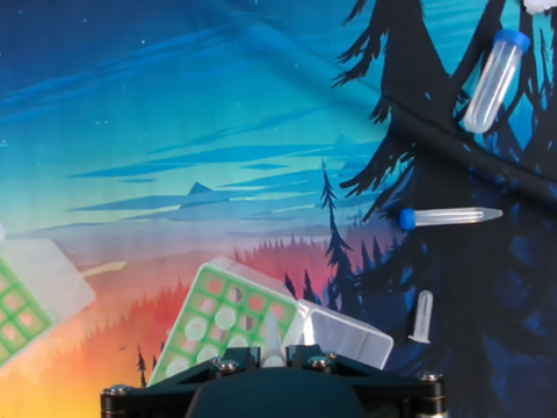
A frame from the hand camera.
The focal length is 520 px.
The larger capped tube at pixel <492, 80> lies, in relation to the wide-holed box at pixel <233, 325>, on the right side of it in the image.
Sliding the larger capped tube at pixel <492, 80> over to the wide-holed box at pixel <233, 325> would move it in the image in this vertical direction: down.
